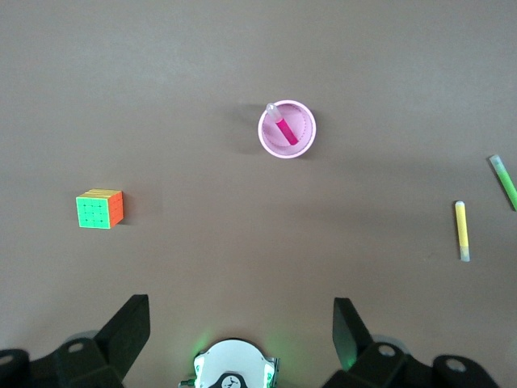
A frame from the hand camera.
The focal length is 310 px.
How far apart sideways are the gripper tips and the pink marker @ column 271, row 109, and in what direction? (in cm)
Roughly 2.6 cm right.
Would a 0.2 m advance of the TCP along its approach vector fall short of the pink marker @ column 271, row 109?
yes
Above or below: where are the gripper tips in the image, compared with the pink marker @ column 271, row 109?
The gripper tips appear below the pink marker @ column 271, row 109 in the image.
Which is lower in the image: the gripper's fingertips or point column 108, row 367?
In the image, point column 108, row 367 appears lower than the gripper's fingertips.
